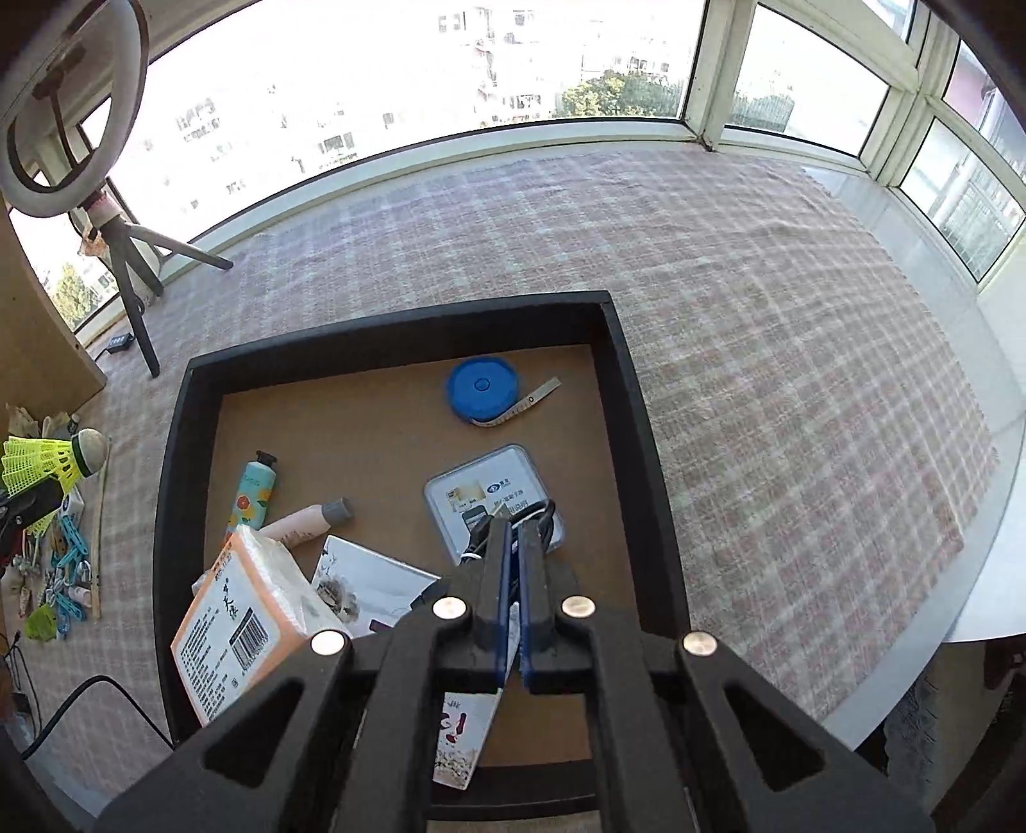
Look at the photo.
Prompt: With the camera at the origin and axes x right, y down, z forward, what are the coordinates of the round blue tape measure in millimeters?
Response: (-22, -28, 269)

